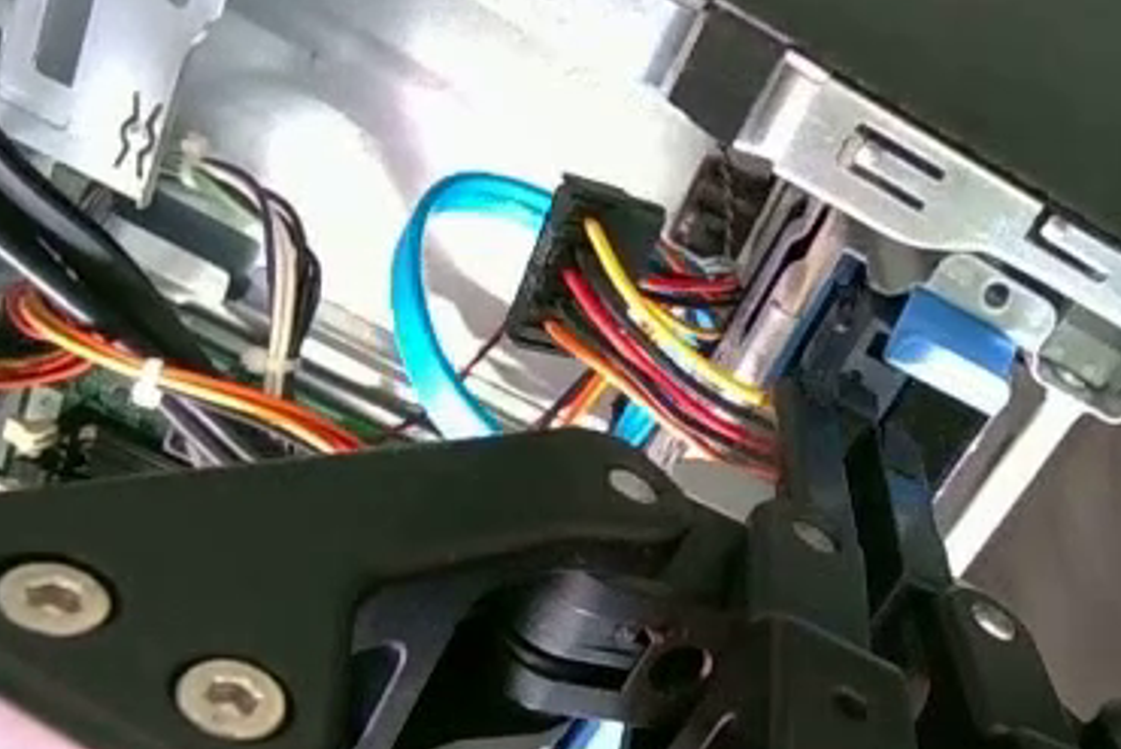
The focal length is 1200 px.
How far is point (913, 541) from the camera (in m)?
0.14
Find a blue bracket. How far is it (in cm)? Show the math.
Pixel: (940, 353)
Edge pixels: (897, 322), (1006, 380)
Size in the image = √((1006 - 897)² + (380 - 322)²) = 123 px
True size ≈ 1.6 cm
Distance from the camera = focal length · true size / size in the image = 1200 · 1.6 / 123 = 15.6 cm
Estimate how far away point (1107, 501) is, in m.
0.28
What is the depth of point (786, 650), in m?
0.10
